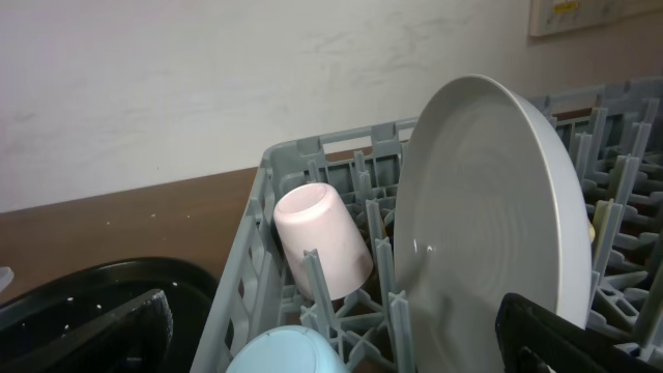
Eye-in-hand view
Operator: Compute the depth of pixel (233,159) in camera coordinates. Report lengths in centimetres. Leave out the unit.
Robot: 63.5
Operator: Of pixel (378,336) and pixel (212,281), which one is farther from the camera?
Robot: pixel (212,281)
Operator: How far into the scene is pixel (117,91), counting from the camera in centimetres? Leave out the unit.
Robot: 57.1
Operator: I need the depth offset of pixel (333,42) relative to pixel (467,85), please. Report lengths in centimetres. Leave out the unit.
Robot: 36.3
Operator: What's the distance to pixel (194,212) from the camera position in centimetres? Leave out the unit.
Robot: 52.7
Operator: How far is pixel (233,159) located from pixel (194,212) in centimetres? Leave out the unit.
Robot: 14.6
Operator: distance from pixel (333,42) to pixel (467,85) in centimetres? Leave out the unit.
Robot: 40.9
